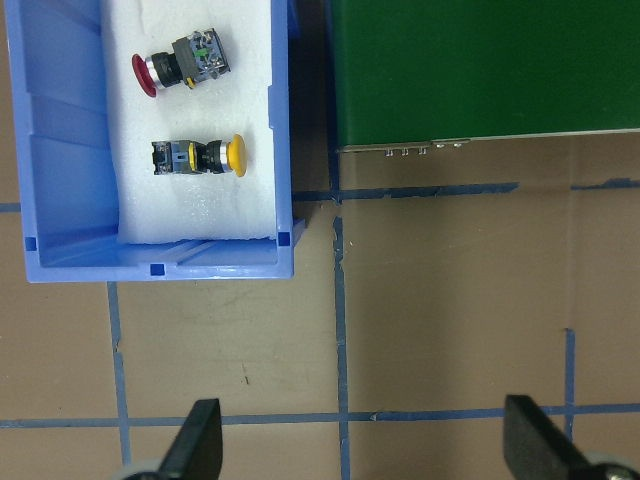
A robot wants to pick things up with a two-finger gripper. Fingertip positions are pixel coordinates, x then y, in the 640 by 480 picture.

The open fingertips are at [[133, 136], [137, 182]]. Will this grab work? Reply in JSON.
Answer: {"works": false, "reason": "misses"}

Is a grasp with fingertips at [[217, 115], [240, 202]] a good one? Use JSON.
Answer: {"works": true}

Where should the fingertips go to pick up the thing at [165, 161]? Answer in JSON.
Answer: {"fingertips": [[218, 134], [222, 180]]}

